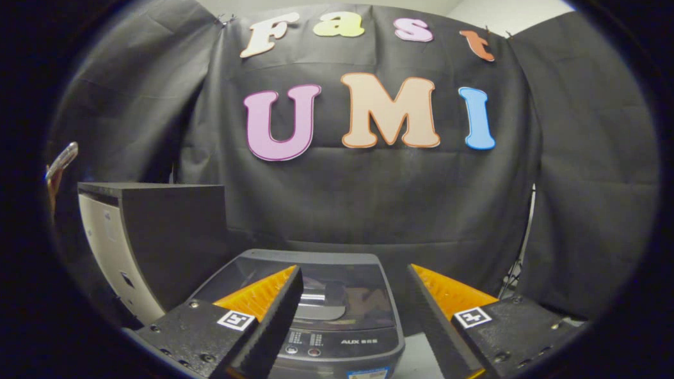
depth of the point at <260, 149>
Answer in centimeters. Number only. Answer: 54.1
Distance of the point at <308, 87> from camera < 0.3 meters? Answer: No.
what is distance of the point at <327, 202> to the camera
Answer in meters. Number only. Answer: 0.536
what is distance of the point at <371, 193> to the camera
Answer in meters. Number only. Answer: 0.517
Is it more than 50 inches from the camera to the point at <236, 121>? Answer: No.
